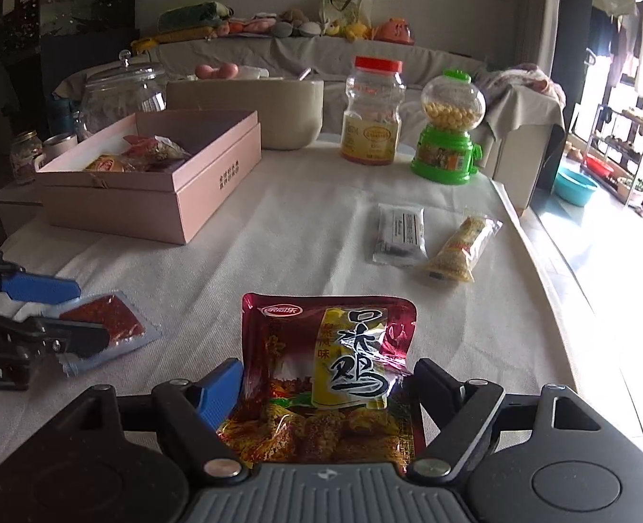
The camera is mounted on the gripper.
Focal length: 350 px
Of the yellow snack bar seen at (461, 248) and the red-lidded jar seen at (373, 115), the one farther from the camera is the red-lidded jar.
Of the red chicken snack bag seen at (332, 338) and the beige bowl seen at (247, 104), the one farther from the camera is the beige bowl.
Of the silver packet seen at (400, 235) and the point at (555, 240), the one farther from the camera is the point at (555, 240).
Of the green candy dispenser seen at (449, 134) and the point at (264, 256), the one farther from the camera is the green candy dispenser seen at (449, 134).
Of the point at (608, 138) and the point at (537, 289), the one farther from the camera is the point at (608, 138).
Of the point at (223, 19) and the point at (140, 194), the one farther from the camera is the point at (223, 19).
The range from the camera to the point at (257, 324) is 141 millimetres.
distance from the silver packet seen at (400, 235) to the red-lidded jar seen at (373, 115) is roughly 214 millimetres
